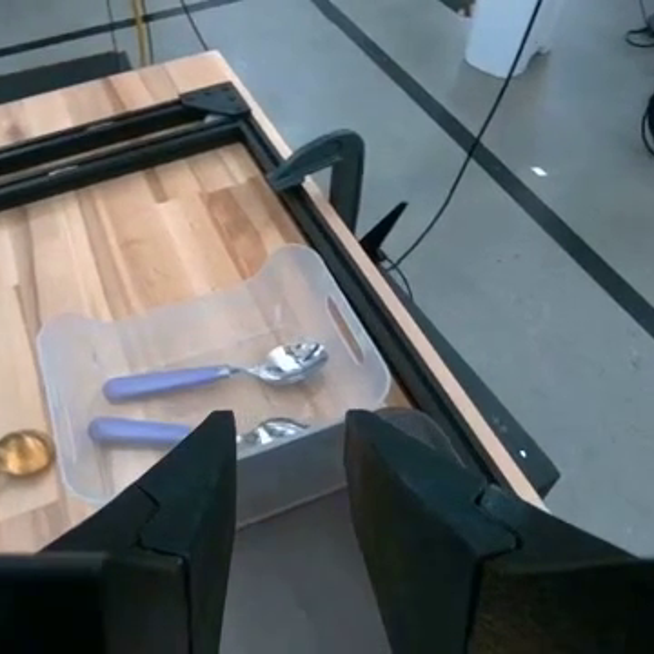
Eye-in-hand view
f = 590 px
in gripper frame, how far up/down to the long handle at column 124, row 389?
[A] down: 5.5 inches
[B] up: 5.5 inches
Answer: [A]
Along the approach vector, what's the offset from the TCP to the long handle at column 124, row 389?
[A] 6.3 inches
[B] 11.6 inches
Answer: [B]
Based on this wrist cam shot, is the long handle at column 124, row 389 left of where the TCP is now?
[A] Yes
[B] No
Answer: [A]
